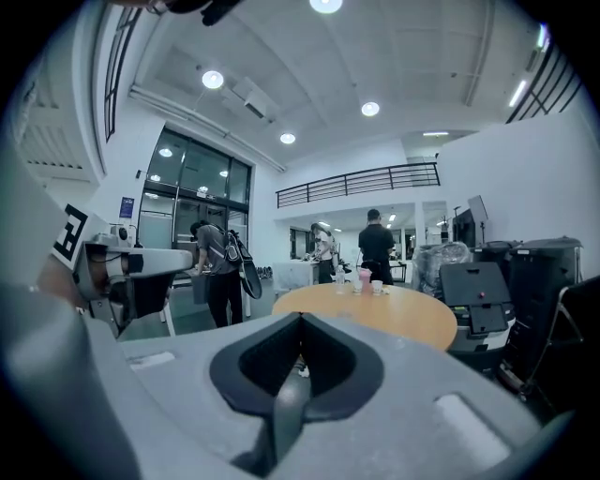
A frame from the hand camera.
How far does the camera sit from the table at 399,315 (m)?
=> 0.54 m
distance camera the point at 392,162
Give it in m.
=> 3.94 m
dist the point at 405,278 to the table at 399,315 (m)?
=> 4.30 m
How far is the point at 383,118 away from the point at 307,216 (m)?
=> 4.64 m
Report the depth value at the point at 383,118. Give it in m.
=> 3.68 m
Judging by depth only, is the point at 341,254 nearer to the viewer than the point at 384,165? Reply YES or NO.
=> NO
